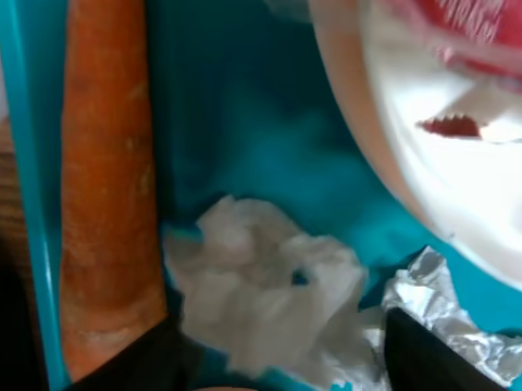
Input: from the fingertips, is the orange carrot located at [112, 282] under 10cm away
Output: Yes
